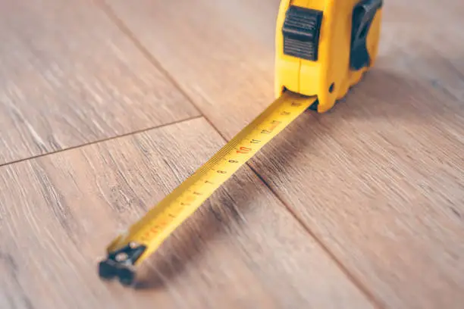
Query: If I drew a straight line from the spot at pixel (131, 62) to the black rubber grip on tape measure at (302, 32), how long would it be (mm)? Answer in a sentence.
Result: The Euclidean distance from the spot at pixel (131, 62) to the black rubber grip on tape measure at (302, 32) measures 124 mm.
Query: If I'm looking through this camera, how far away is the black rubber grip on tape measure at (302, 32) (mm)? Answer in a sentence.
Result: The black rubber grip on tape measure at (302, 32) has a depth from the camera of 415 mm.
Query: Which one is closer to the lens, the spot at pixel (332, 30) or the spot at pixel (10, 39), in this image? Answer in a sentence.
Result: Of the spot at pixel (332, 30) and the spot at pixel (10, 39), the one in front from the camera's view is the spot at pixel (332, 30).
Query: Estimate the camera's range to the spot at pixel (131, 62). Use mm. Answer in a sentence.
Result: The spot at pixel (131, 62) is at a depth of 491 mm.
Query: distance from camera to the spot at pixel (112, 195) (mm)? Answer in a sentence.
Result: In camera coordinates, the spot at pixel (112, 195) has a depth of 396 mm.
